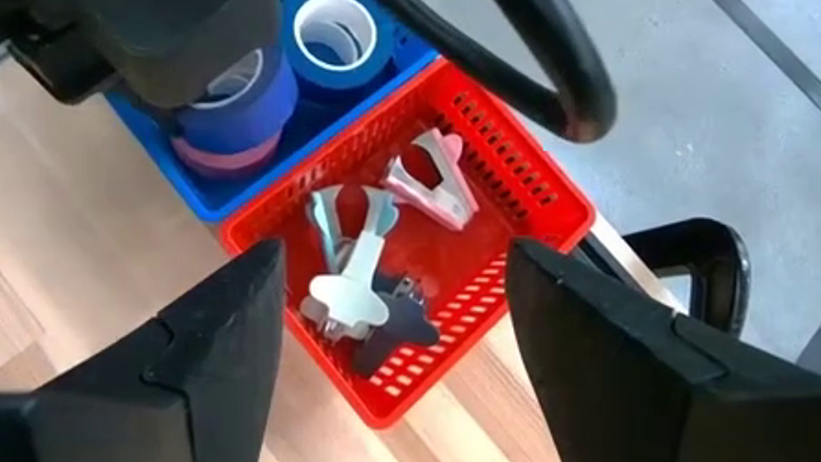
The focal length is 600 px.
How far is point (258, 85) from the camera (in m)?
0.255
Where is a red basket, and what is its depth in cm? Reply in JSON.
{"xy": [534, 205], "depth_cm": 31.8}
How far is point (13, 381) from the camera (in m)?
0.277
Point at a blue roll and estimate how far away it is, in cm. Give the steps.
Location: (236, 118)
Opposite edges: (191, 146), (291, 74)
Apparent span = √((291 − 191)² + (146 − 74)²) = 123 px
Real span ≈ 5.6 cm
Distance = focal length × real span / apparent span = 600 × 5.6 / 123 = 27.3 cm
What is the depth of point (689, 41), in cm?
144.8
